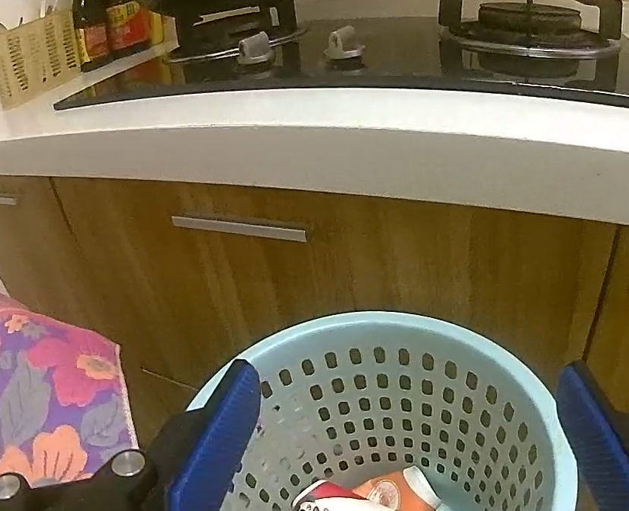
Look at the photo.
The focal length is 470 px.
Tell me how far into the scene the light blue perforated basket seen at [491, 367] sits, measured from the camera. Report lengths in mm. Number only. 316
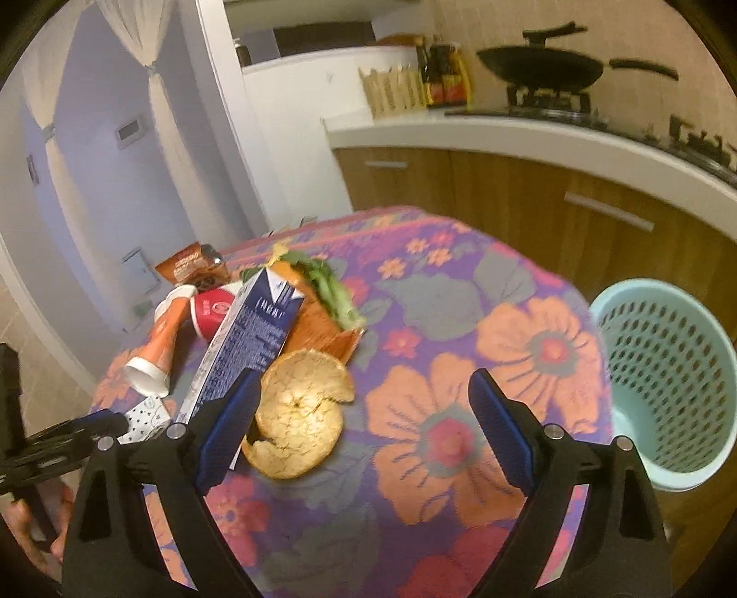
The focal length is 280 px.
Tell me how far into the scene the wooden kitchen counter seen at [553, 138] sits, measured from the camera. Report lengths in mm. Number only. 270
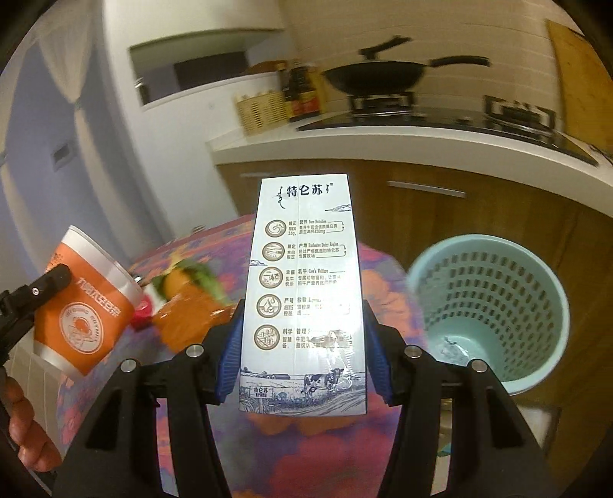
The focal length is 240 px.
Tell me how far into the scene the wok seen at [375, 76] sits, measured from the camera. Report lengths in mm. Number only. 461
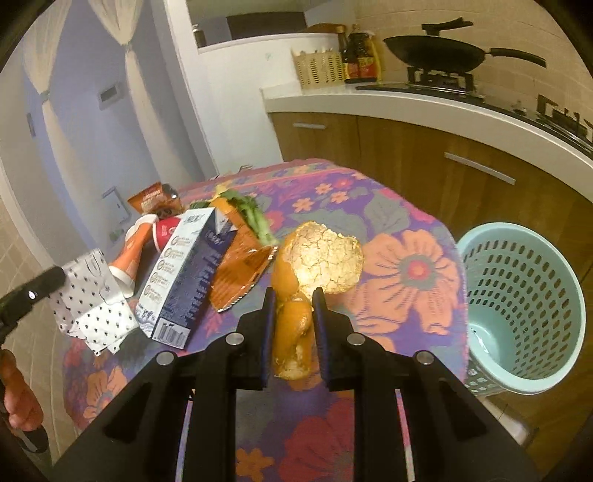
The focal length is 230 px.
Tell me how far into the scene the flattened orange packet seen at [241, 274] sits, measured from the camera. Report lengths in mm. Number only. 211
